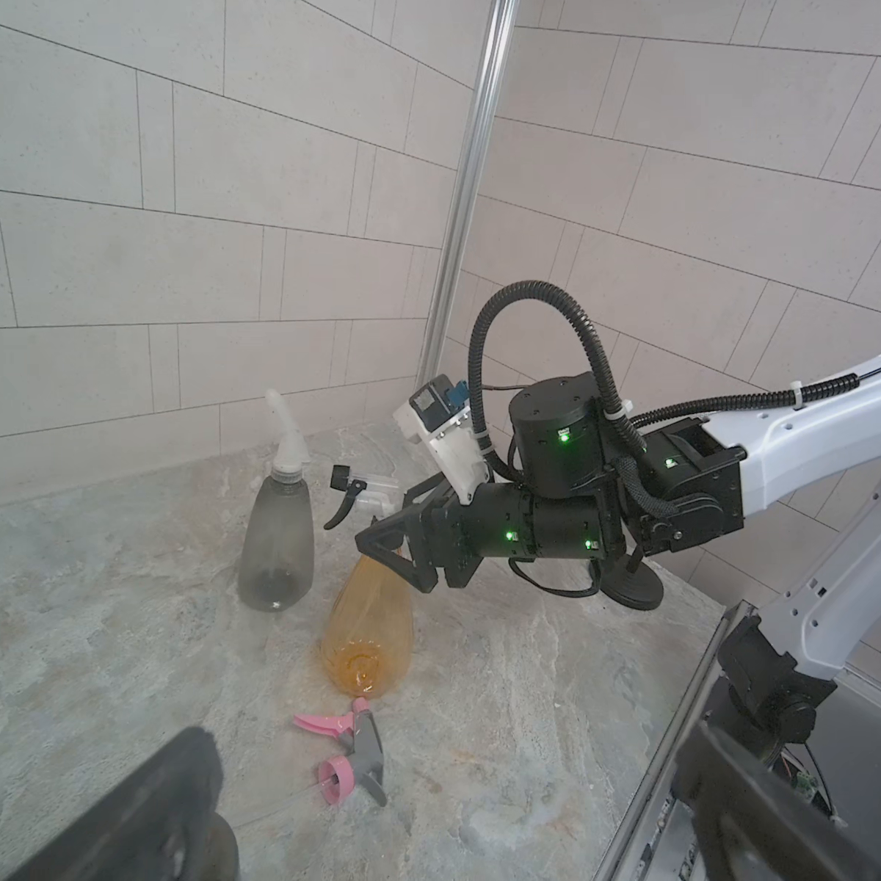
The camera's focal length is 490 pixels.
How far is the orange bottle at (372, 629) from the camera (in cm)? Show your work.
Physical size ≈ 8.6 cm
Opposite edges: (329, 616), (412, 643)
Size in pixels = √((412 - 329)² + (643 - 616)²) = 87 px
Depth = focal length × physical size / size in pixels = 490 × 8.6 / 87 = 48.4 cm
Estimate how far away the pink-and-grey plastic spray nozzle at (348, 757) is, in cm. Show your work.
Physical size ≈ 5.5 cm
Opposite edges: (318, 766), (382, 748)
Size in pixels = √((382 - 318)² + (766 - 748)²) = 66 px
Depth = focal length × physical size / size in pixels = 490 × 5.5 / 66 = 40.8 cm
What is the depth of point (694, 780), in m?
0.089
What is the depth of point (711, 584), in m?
0.793
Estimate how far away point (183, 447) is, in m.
0.745
